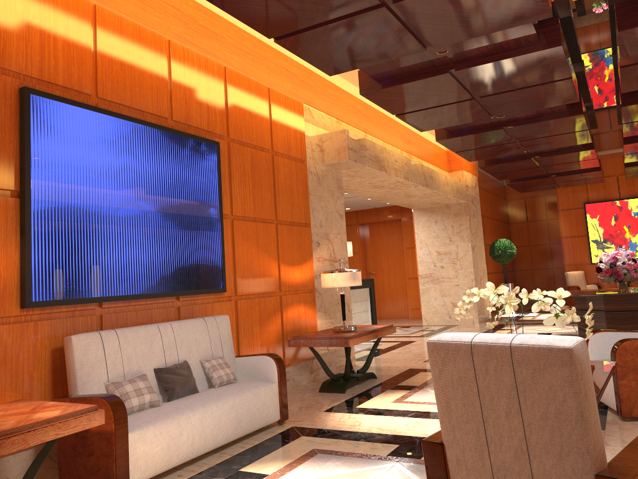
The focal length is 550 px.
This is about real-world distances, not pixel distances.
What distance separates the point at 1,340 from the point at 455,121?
6.25 meters

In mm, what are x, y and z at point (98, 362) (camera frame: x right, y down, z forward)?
(-1452, 954, 3629)

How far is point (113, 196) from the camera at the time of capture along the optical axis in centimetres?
418

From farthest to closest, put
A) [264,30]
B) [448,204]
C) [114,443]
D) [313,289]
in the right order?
[448,204], [313,289], [264,30], [114,443]

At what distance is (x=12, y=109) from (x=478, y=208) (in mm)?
11670

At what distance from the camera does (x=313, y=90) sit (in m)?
7.41

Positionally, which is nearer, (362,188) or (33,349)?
(33,349)

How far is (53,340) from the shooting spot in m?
3.68

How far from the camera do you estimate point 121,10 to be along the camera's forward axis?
4.57 m

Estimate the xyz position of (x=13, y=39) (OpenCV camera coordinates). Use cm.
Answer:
(-203, -118, 367)

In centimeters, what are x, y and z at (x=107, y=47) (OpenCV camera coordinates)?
(-167, -134, 437)

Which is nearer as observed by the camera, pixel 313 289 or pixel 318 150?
pixel 313 289

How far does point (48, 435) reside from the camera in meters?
2.65

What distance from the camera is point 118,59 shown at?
14.6 ft

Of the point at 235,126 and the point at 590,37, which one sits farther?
the point at 590,37

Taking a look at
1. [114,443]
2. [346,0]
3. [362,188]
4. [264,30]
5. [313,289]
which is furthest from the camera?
[362,188]

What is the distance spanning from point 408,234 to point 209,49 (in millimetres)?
10003

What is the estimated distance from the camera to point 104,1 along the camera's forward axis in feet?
14.5

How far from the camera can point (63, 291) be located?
3731mm

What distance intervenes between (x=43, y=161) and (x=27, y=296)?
898 millimetres

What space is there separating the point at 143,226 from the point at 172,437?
5.48ft

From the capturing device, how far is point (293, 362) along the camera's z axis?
20.4 feet

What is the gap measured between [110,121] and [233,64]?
198 centimetres
